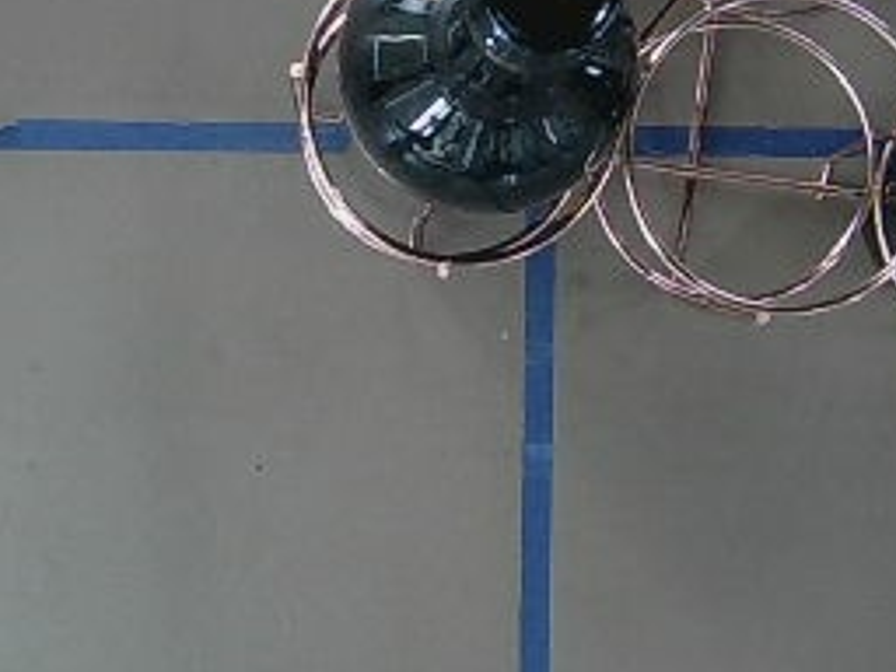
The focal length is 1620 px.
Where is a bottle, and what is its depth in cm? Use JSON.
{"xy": [491, 33], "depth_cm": 28.6}
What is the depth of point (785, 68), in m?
0.541
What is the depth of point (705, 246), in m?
0.540
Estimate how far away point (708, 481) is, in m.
0.538
